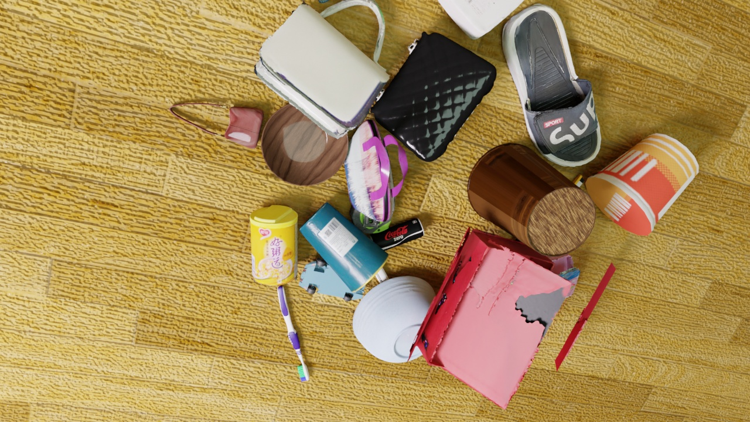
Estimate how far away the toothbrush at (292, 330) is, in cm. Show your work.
Edge pixels: (278, 286), (306, 381)
Real span across the view ≈ 16.0 cm
Span in the image = √((306 − 278)² + (381 − 286)²) = 99 px
Focal length ≈ 540 px
Depth = focal length × real span ÷ span in the image = 540 × 16.0 ÷ 99 = 87.3 cm
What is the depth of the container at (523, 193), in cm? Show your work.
Edge pixels: (475, 163), (587, 238)
Real span across the view ≈ 19.6 cm
Span in the image = √((587 − 475)² + (238 − 163)²) = 135 px
Depth = focal length × real span ÷ span in the image = 540 × 19.6 ÷ 135 = 78.4 cm
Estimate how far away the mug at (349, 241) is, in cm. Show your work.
Edge pixels: (312, 215), (373, 277)
Real span across the view ≈ 12.7 cm
Span in the image = √((373 − 312)² + (277 − 215)²) = 87 px
Depth = focal length × real span ÷ span in the image = 540 × 12.7 ÷ 87 = 78.8 cm
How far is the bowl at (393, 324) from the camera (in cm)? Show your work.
Edge pixels: (394, 277), (394, 363)
Real span across the view ≈ 13.7 cm
Span in the image = 363 − 277 = 86 px
Depth = focal length × real span ÷ span in the image = 540 × 13.7 ÷ 86 = 86.0 cm
